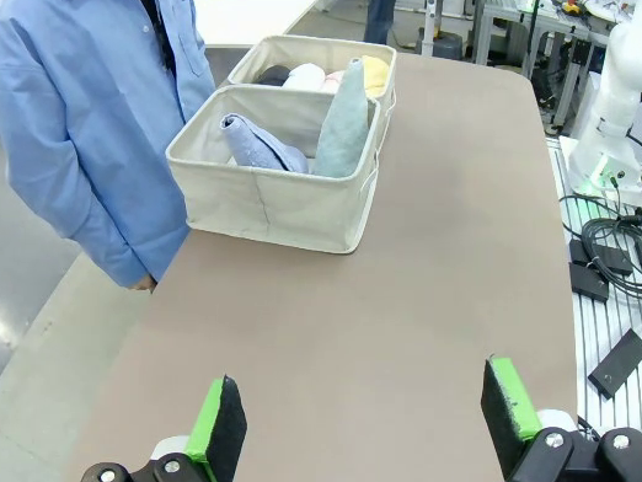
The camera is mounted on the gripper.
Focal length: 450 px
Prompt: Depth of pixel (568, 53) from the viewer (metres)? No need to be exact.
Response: 2.30 m

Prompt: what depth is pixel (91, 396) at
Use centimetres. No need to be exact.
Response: 137 cm

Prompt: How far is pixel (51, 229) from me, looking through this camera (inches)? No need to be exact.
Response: 77 in

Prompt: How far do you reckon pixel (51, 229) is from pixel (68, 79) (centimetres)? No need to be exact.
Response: 171 cm

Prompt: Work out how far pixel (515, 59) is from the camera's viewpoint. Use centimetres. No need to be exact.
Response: 269 cm

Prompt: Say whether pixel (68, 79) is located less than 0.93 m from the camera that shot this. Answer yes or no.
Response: Yes

